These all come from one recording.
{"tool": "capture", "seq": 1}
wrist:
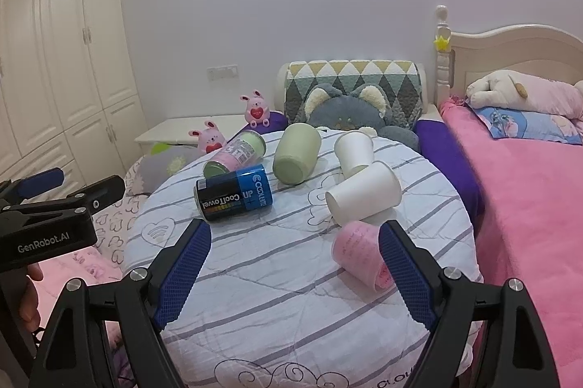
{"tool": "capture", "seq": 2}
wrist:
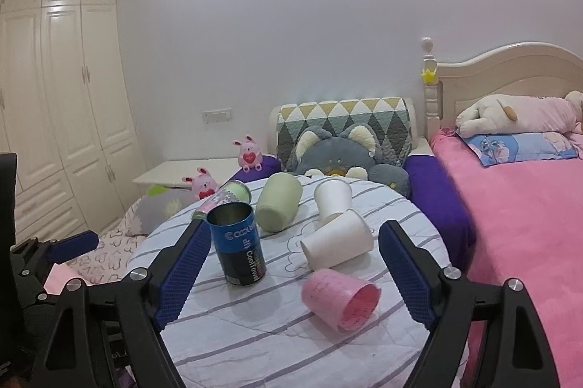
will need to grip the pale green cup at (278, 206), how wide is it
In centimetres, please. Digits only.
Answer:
7.5
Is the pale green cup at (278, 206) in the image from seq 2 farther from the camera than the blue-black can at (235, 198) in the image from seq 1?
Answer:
yes
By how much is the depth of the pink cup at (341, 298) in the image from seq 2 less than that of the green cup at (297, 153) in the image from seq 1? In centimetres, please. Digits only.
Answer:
19.4
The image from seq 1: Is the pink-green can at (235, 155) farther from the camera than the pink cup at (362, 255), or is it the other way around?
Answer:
pink-green can
